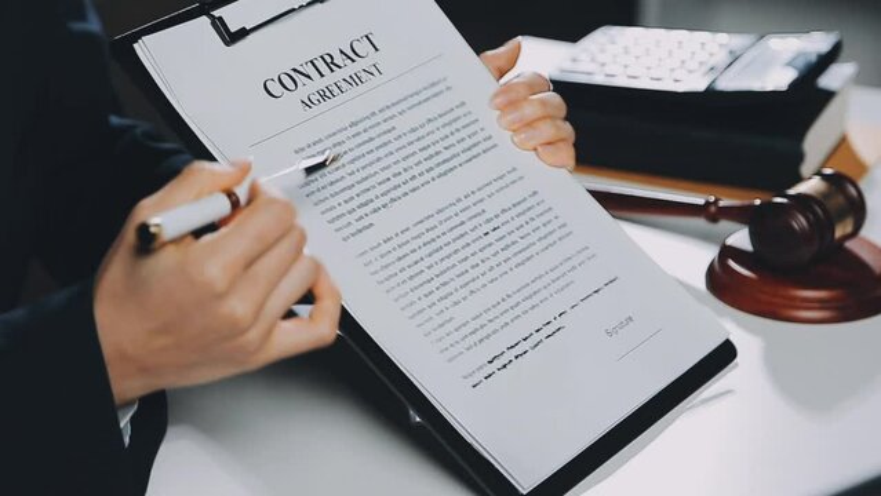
The pen located at (221, 204) closer than 200 cm to the lens?
=> Yes
Along the viewing direction, how far away is the white calculator located at (695, 62), in cm? Round it.
=> Roughly 107 cm
Can you measure the wooden gavel located at (768, 221) to the pen located at (221, 204), in cm? Round it.
=> Roughly 34 cm
Report the depth value at the point at (797, 223). Give it in cm. Round it.
=> Roughly 89 cm
Of the two, the point at (144, 243) and the wooden gavel located at (768, 221), which one is farther back?
=> The wooden gavel located at (768, 221)
quick check: the point at (0, 53) or the point at (417, 354) closer to cam?
=> The point at (417, 354)
